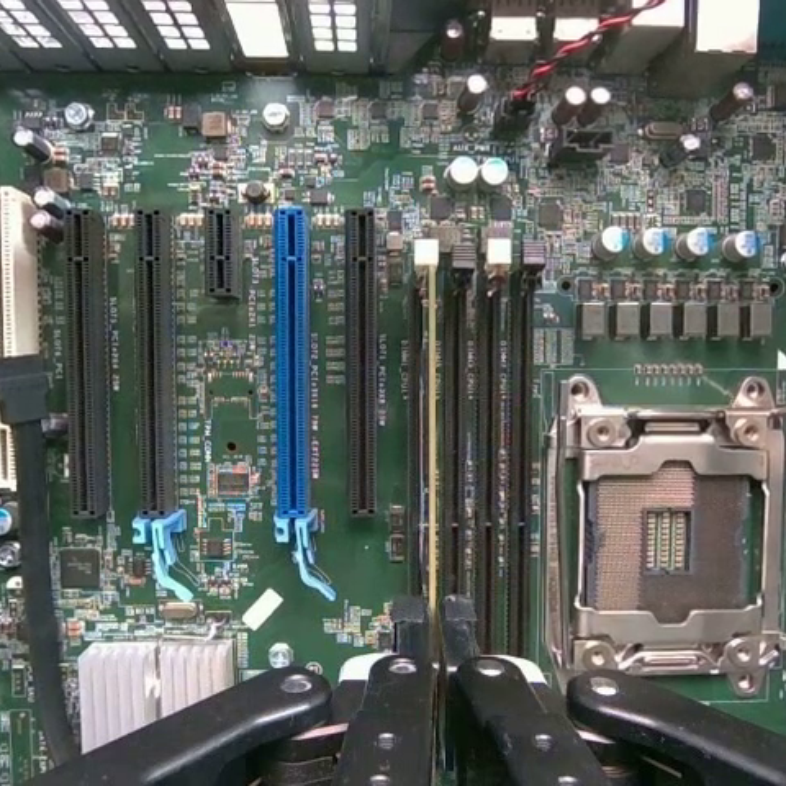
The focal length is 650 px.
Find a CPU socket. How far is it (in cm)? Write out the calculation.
Location: (664, 506)
Opposite edges: (664, 408), (664, 673)
Size in the image = 673 - 408 = 265 px
Real size ≈ 8.4 cm
Distance = focal length × real size / size in the image = 650 × 8.4 / 265 = 20.6 cm
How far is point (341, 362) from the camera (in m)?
0.199
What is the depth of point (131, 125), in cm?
19.4
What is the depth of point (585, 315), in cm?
19.6
